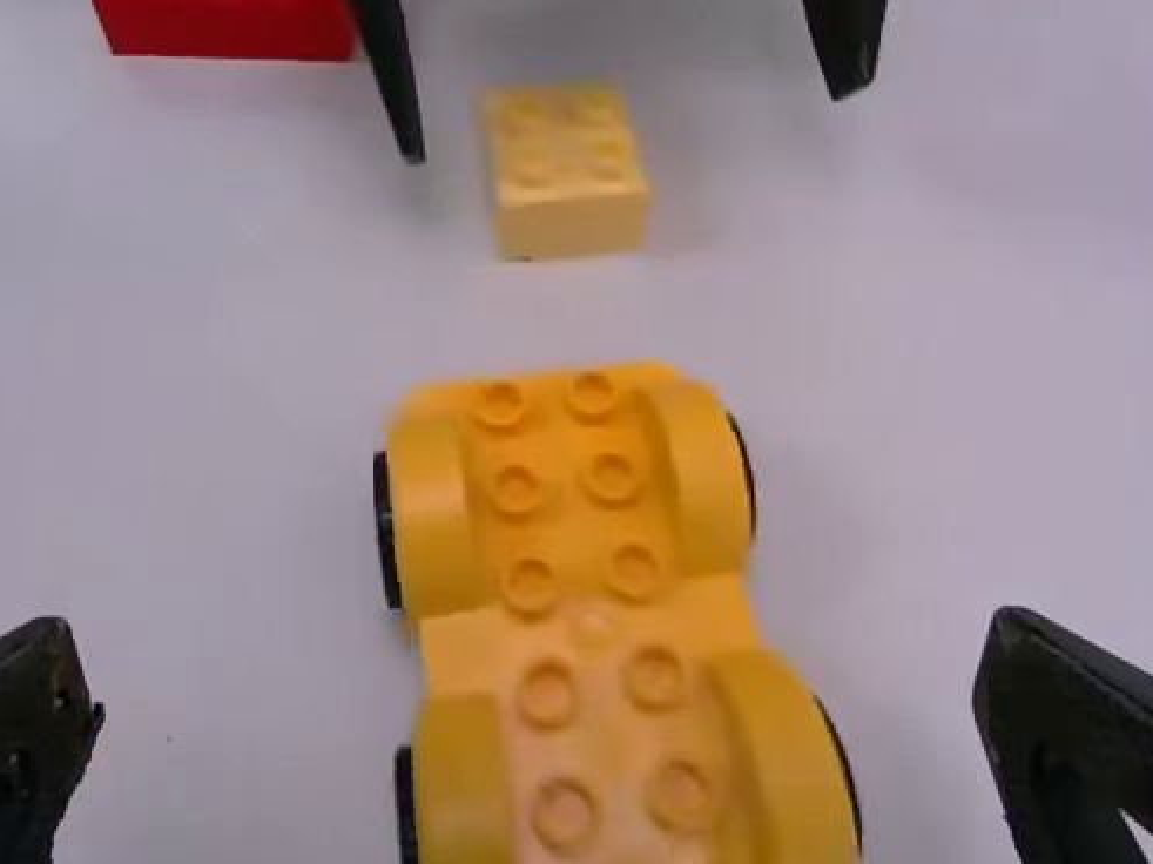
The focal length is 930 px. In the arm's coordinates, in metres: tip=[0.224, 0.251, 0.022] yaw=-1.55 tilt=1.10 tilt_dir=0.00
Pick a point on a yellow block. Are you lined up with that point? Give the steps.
Yellow block: pixel (614, 736)
Where the gripper would land, going straight down: (526, 754)
Gap right in the image ≈ 0.013 m
Gap up in the image ≈ 0.003 m
Image right, in the arm's axes = (cos(yaw), sin(yaw)) = (cos(-1.55), sin(-1.55)) = (0.021, -1.000)
Image up, in the arm's axes = (-sin(yaw), cos(yaw)) = (1.000, 0.021)
Move = gap right · image right + gap up · image up = 0.013 · (0.021, -1.000) + 0.003 · (1.000, 0.021) = (0.003, -0.013) m
Target = tip + move = (0.224, 0.251) + (0.003, -0.013) = (0.227, 0.238) m
Length of the move = √(0.003² + (-0.013)²) = 0.013 m
Lined up (within 0.02 m)? 0.013 < 0.02, so yes
